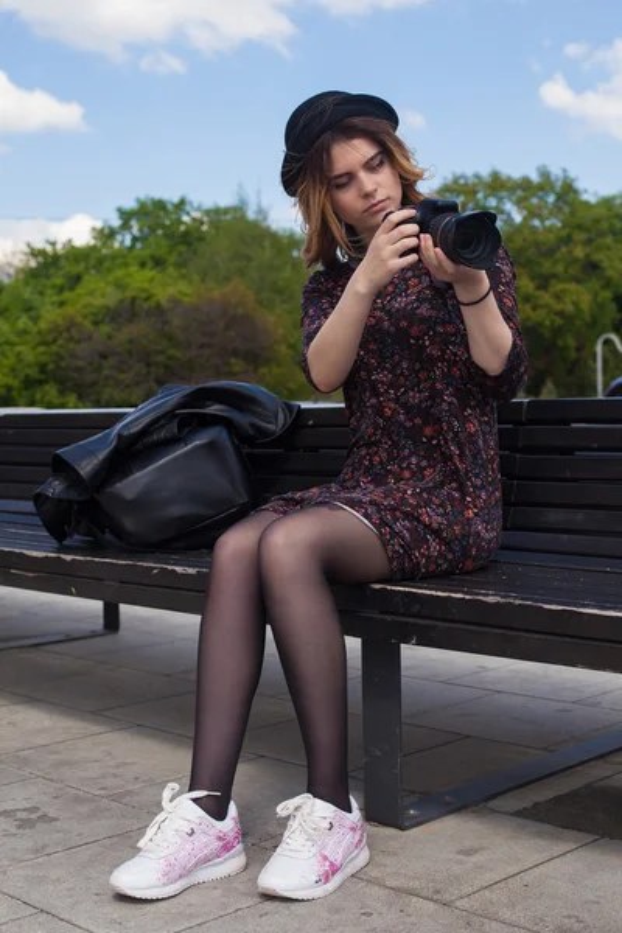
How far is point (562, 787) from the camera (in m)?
3.656
